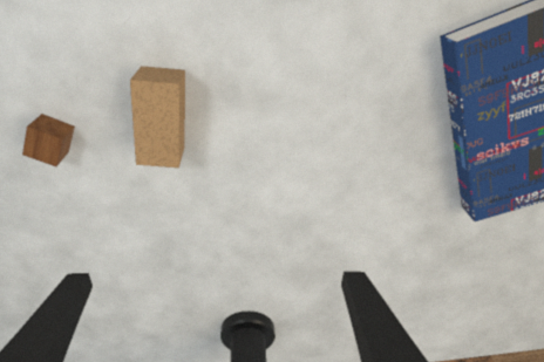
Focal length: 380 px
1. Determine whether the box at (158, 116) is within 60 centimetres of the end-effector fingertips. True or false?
True.
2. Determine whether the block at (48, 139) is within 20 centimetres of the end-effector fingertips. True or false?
False.
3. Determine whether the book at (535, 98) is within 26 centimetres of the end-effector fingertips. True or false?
False.
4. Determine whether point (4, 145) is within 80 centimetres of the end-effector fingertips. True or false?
True.
